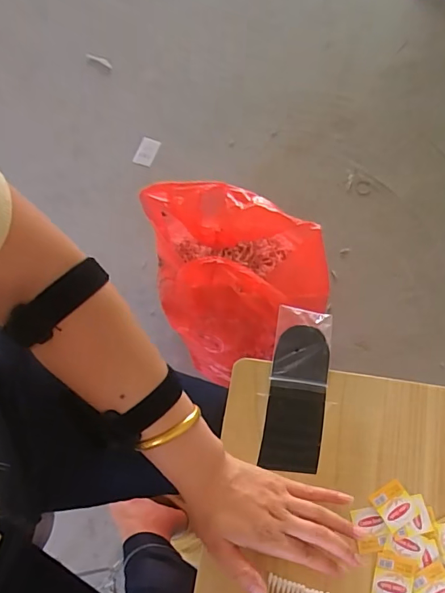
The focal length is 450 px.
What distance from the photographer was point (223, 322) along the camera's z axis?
3.068ft

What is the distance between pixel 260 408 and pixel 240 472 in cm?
9.5

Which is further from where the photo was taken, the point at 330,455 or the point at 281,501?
the point at 330,455

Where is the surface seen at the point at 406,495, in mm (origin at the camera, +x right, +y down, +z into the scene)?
(192, 207, 416)

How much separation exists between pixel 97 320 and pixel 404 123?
125.0cm

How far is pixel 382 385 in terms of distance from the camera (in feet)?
1.584

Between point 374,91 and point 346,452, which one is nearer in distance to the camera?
point 346,452

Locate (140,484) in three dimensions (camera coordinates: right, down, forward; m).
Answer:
(-0.085, 0.200, 0.466)

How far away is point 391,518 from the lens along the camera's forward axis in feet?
1.327

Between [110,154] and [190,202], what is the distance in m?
0.562

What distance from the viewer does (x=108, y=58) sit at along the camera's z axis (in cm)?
152.3

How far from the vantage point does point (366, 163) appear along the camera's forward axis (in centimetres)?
129.3

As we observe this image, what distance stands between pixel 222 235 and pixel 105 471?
22.12 inches

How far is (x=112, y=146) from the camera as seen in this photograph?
141.5cm

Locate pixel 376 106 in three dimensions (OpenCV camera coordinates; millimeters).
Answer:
(450, -523, 1362)

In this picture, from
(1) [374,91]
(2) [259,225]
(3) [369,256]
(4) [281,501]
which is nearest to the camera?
(4) [281,501]

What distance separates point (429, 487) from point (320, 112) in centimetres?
119.6

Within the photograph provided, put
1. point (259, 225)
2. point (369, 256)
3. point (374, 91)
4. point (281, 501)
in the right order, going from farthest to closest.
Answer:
point (374, 91)
point (369, 256)
point (259, 225)
point (281, 501)

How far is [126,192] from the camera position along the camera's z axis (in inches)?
53.07

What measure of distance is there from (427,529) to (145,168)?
1.175 meters

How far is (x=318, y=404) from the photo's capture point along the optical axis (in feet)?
1.567

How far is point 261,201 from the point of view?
2.886 ft

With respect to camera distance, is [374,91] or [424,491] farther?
[374,91]
